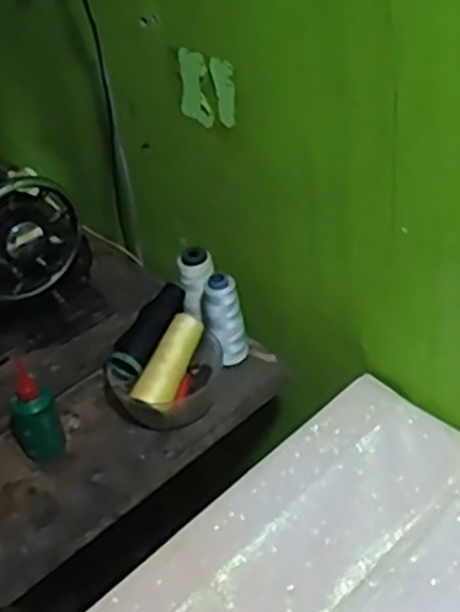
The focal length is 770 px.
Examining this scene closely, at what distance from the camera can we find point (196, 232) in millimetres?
1048

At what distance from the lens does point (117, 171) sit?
1.04m

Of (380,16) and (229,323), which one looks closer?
(380,16)

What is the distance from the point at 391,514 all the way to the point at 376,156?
0.33 metres

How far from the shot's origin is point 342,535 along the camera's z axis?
704 mm

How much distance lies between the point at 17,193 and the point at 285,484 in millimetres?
401

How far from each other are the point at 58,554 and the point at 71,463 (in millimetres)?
99

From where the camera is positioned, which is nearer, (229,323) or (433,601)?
(433,601)

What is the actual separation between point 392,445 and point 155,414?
0.787 ft

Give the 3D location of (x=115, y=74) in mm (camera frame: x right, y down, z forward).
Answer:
(-139, -280, 913)

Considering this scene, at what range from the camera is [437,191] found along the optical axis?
64.4cm

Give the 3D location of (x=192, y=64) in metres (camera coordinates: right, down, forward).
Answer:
(-0.041, -0.261, 0.812)

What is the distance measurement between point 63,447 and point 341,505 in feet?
0.96

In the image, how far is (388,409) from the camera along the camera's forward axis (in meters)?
0.80

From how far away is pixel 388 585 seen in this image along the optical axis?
67.0 cm

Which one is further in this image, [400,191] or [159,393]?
[159,393]

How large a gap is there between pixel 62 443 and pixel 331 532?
0.28 meters

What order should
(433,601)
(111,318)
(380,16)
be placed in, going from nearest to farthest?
(380,16), (433,601), (111,318)

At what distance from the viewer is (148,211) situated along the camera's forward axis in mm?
1058

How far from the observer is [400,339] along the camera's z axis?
31.26 inches

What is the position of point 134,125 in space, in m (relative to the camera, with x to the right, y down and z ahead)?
(-0.122, -0.232, 0.974)

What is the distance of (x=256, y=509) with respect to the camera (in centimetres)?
72.4

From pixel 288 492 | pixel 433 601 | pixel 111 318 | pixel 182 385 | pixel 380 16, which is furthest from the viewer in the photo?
pixel 111 318
